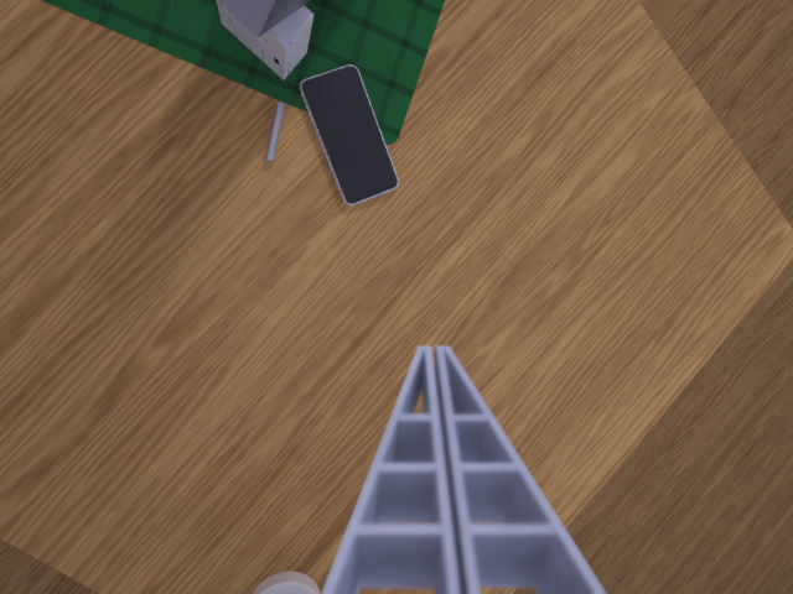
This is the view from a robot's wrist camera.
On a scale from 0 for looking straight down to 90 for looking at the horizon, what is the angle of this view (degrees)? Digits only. 16
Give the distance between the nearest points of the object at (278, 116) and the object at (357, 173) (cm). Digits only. 2.0
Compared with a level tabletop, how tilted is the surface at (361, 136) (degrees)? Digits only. 0
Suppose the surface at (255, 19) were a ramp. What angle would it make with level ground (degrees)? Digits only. 53
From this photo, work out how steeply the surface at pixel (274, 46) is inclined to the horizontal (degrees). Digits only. 89
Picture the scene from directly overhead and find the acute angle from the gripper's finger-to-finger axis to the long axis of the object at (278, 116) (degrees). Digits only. 77
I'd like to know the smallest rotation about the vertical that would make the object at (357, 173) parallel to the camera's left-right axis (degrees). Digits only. 69
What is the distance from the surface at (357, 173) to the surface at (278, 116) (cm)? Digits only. 10.3
